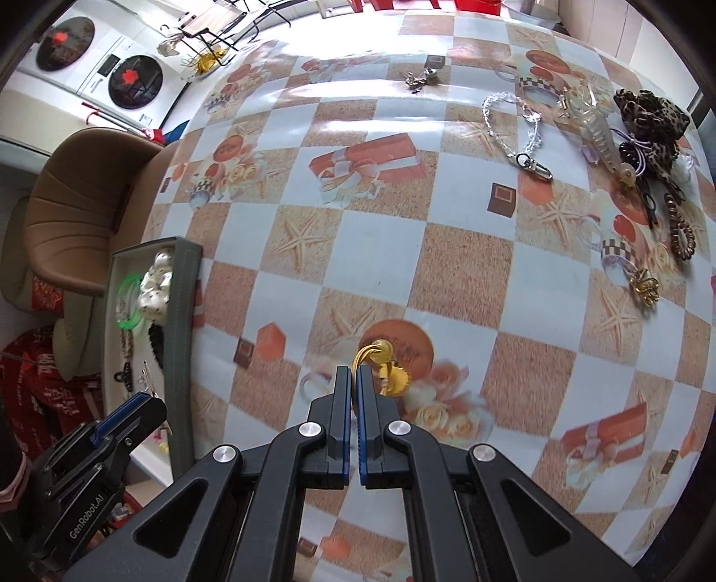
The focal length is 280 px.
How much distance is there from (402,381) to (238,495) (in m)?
0.123

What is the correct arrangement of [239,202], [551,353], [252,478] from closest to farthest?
[252,478] → [551,353] → [239,202]

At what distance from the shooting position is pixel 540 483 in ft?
0.451

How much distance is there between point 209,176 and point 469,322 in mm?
321

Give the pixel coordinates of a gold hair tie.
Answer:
[384,365]

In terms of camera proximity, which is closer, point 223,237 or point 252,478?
point 252,478

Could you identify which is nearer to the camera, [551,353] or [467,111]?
[551,353]

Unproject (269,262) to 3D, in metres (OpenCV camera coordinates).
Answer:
(-0.070, -0.038, 0.230)

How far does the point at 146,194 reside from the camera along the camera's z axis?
21.74 inches

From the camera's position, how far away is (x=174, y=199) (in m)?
0.300

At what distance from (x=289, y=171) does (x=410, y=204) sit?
4.83 inches

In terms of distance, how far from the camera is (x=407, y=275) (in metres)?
0.190

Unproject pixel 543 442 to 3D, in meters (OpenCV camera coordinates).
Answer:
(0.138, 0.098, 0.143)

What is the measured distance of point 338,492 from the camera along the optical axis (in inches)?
7.46

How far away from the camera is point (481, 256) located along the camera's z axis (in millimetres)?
173

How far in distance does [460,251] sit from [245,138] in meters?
0.271

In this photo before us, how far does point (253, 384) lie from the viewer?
22.4 cm

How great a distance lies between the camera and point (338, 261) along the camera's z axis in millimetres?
208
